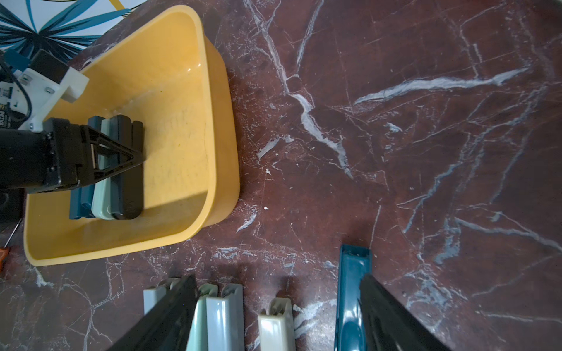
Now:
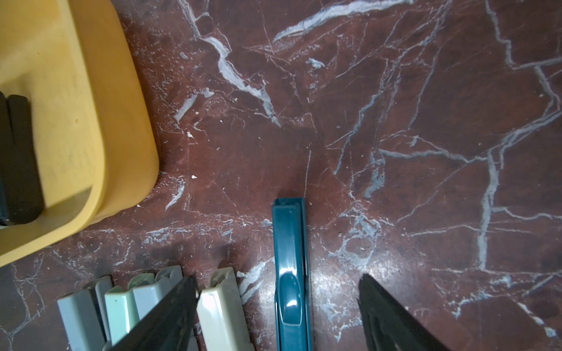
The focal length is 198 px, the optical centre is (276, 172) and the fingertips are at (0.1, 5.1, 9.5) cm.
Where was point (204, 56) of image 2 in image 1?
[289, 109]
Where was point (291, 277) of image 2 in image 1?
[357, 328]
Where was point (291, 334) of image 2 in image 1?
out of view
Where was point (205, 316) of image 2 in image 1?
[267, 342]
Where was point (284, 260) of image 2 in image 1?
[351, 308]
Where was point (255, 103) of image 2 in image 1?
[331, 154]
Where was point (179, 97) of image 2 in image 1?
[263, 138]
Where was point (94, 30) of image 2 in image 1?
[217, 87]
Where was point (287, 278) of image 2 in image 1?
[351, 327]
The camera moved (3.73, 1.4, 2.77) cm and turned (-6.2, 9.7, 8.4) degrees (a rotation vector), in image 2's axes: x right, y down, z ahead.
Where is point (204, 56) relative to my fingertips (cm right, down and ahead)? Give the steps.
Same point in image 1: (289, 109)
Lens distortion: small
Corrected for the turn = (289, 109) rotated by (6.2, -9.7, -8.4) degrees = (244, 85)
Parallax in x = 244 - 204 = 40 px
Pixels from centre = 244 - 276 = -32 px
Depth = (focal length * move right - pixels from centre * move ahead) / parallax = (198 * 3.73 - (-32) * 2.77) / 40 = (738.54 - (-88.64)) / 40 = 827.18 / 40 = 20.7 cm
Right of the camera ≈ -7.5 cm
Down from the camera ≈ -11.3 cm
Offset = (right, down, depth) - fingertips = (-7.5, -11.3, 20.7) - (0.1, 5.1, 9.5) = (-7.6, -16.4, 11.2) cm
Would the fingertips close on that exact spot? no
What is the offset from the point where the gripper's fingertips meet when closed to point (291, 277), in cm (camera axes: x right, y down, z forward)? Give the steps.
Same point in image 1: (357, 328)
Lens distortion: small
Corrected for the turn = (357, 328) rotated by (6.2, -9.7, -8.4) degrees = (333, 279)
Parallax in x = 333 - 291 = 42 px
Pixels from centre = 333 - 276 = 57 px
Depth = (focal length * move right - pixels from centre * move ahead) / parallax = (198 * 3.73 - 57 * 2.77) / 42 = (738.54 - 157.89) / 42 = 580.65 / 42 = 13.8 cm
Right of the camera ≈ 1.1 cm
Down from the camera ≈ 6.9 cm
Offset = (right, down, depth) - fingertips = (1.1, 6.9, 13.8) - (0.1, 5.1, 9.5) = (1.0, 1.8, 4.3) cm
Would the fingertips close on that exact spot? no
